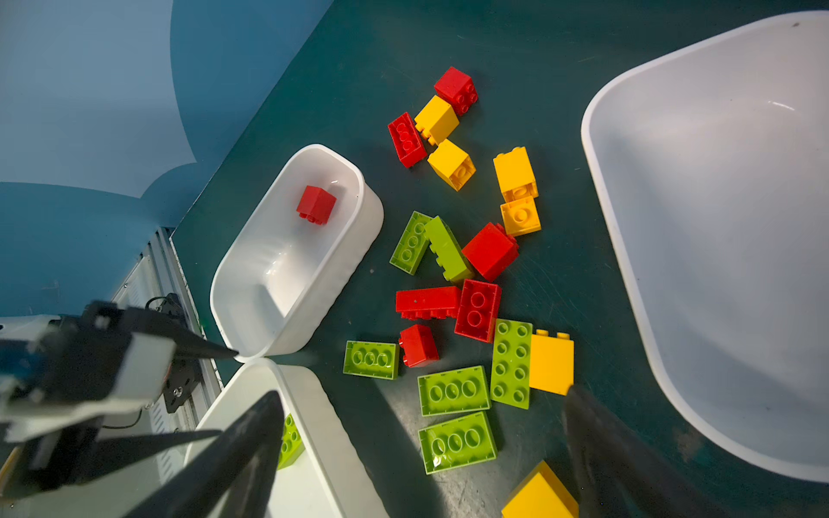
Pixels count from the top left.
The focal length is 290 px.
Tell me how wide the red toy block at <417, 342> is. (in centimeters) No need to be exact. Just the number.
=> 3
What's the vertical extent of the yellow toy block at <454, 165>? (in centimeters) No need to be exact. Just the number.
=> 3
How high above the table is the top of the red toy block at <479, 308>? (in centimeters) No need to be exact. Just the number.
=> 2
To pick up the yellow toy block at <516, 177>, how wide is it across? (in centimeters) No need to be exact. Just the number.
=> 3
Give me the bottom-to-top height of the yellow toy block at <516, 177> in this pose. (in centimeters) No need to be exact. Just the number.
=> 3
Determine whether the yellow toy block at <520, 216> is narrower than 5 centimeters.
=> Yes
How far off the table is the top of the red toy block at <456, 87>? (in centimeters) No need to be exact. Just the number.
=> 3
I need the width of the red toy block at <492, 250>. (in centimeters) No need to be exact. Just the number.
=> 4
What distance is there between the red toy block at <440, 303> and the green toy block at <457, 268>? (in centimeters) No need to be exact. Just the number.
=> 3
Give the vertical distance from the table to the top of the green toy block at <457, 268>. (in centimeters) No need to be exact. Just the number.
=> 3
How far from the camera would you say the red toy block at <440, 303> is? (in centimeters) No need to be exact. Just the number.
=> 28
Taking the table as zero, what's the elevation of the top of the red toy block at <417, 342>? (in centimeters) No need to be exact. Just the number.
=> 3
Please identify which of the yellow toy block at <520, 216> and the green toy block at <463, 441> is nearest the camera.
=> green toy block
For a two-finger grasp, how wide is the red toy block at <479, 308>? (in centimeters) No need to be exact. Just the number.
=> 3
